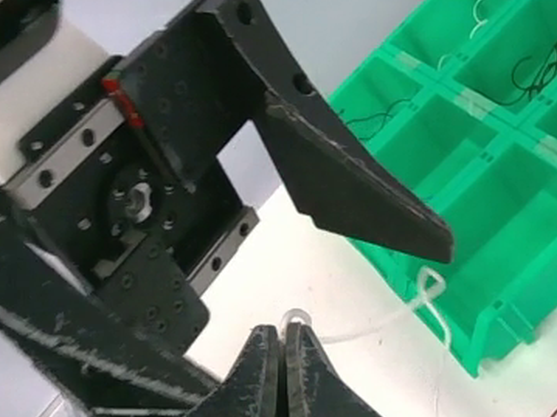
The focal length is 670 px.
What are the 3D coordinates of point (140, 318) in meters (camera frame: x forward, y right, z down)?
(0.235, -0.049, 0.039)

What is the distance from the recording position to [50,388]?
944 mm

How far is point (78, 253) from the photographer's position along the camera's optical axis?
21.9 cm

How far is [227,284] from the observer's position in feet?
2.72

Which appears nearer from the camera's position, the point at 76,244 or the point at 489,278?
the point at 76,244

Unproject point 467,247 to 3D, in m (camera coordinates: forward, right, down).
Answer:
(0.630, 0.179, 0.037)

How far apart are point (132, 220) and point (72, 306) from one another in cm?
5.2

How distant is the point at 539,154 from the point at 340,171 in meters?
0.38

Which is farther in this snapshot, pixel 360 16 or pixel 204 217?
pixel 360 16

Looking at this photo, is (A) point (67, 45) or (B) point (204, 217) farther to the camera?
(B) point (204, 217)

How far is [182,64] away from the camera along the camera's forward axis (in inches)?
9.16

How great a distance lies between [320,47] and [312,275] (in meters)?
0.35

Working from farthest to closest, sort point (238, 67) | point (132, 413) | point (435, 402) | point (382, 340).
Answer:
point (382, 340)
point (435, 402)
point (238, 67)
point (132, 413)

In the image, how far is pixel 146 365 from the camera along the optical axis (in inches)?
7.60

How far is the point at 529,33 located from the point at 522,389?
38.2 cm

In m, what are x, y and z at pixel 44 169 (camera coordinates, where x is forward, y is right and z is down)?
(0.207, -0.072, -0.012)

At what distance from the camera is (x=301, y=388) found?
0.326 feet

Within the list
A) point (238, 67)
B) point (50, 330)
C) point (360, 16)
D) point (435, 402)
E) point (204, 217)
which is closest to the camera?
point (50, 330)

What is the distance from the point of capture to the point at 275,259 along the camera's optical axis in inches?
31.39

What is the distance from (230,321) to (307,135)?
0.58 meters

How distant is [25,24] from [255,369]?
0.421ft

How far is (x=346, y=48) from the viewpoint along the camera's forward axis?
949mm

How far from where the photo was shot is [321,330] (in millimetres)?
698
